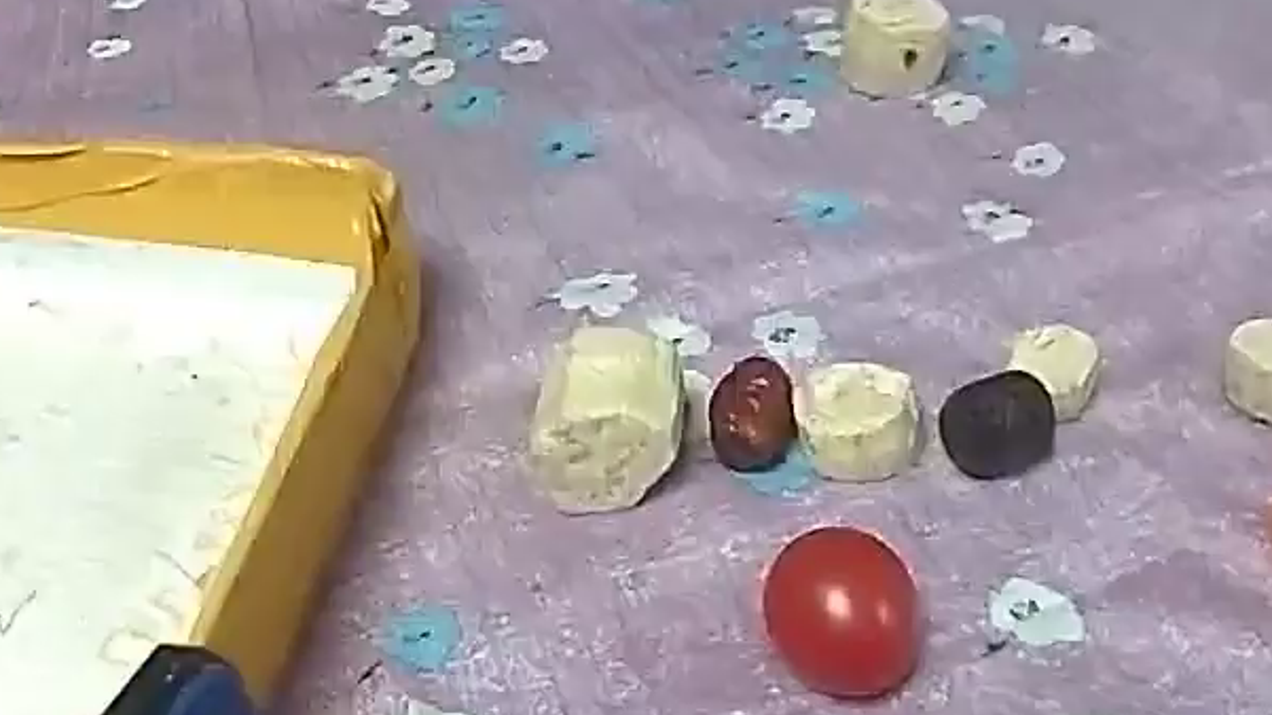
If the photo is trimmed a little at a time from the bottom, which of the red tomato at (x=843, y=610) or the red date gets cut off first?
the red tomato
Say the red tomato at (x=843, y=610) is blown leftward. Does it drift toward the middle or the edge of the image?
the middle
